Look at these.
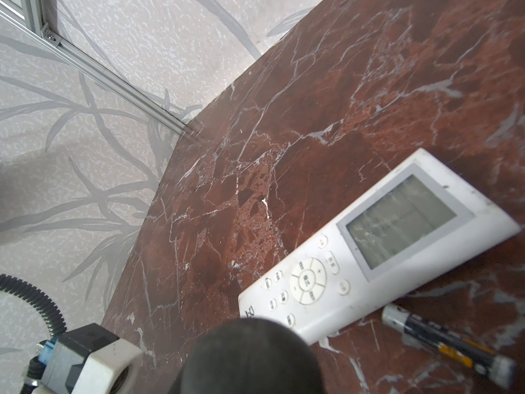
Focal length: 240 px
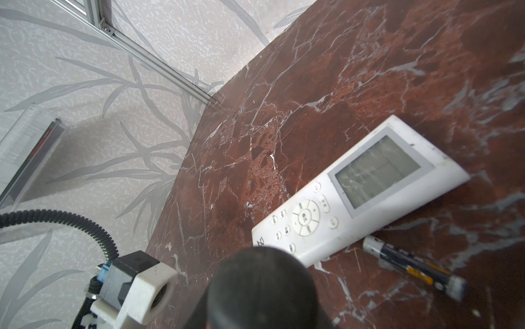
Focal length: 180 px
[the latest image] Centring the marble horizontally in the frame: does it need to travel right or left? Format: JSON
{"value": "left"}

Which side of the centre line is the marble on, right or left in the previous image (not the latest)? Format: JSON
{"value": "right"}

